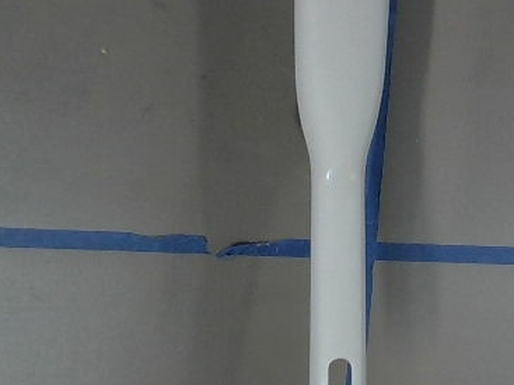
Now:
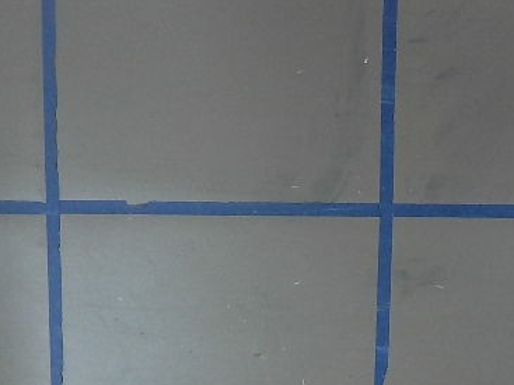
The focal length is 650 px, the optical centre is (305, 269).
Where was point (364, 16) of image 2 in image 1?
out of view
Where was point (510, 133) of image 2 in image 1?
[70, 128]
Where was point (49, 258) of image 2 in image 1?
out of view
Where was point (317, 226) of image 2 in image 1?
out of view
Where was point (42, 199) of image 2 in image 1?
out of view
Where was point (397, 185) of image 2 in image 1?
out of view
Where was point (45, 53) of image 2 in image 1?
out of view
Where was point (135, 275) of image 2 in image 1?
out of view
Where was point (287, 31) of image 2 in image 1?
out of view
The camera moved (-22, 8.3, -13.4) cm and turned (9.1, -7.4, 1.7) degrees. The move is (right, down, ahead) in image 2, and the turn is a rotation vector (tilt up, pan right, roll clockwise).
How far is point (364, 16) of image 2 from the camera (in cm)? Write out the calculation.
Match in image 1: out of view, so can't triangulate
Depth ≈ 45.8 cm
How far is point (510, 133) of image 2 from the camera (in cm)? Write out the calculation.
Match in image 1: (70, 128)
Lens distortion: small
Without the rotation = (70, 128) rotated by (-9.1, 7.4, -1.7) degrees = (163, 242)
Parallax in x = 163 - 510 = -347 px
Pixels from centre = 163 - 305 = -142 px
Depth = (focal length × move right - pixels from centre × move ahead) / parallax = (650 × (-22) - (-142) × (-13.4)) / (-347) = (-14300 - 1902.8) / (-347) = -16202.8 / (-347) = 46.7 cm
